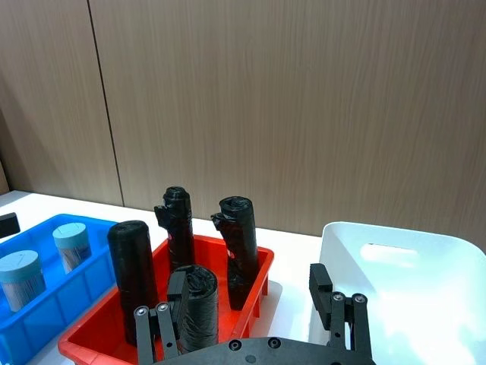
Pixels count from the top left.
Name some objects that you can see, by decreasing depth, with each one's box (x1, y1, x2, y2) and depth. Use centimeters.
1. black plastic bag roll: [154, 186, 194, 271], 43.3 cm
2. white plastic bin: [320, 222, 486, 365], 43.2 cm
3. black plastic bag roll: [211, 196, 259, 310], 38.6 cm
4. blue plastic bin: [0, 214, 115, 365], 34.6 cm
5. red plastic bin: [58, 236, 274, 365], 34.4 cm
6. black plastic bag roll: [108, 221, 158, 345], 32.9 cm
7. black plastic bag roll: [175, 265, 218, 353], 24.6 cm

